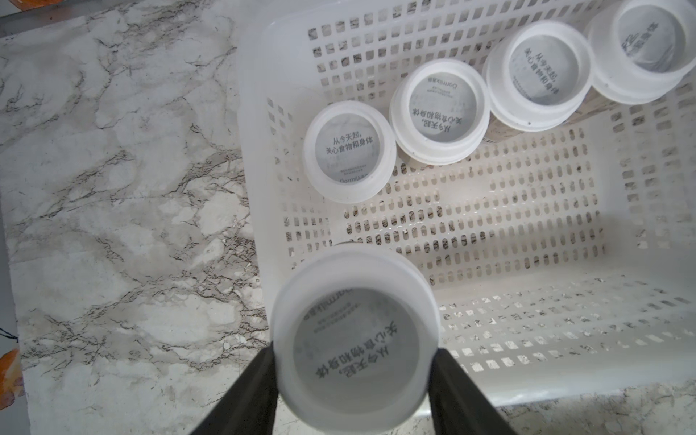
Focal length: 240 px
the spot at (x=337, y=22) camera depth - 17 centimetres
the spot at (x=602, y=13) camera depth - 18 centimetres
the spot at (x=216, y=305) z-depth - 27 centimetres
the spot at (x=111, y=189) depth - 28 centimetres
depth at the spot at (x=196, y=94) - 28 centimetres
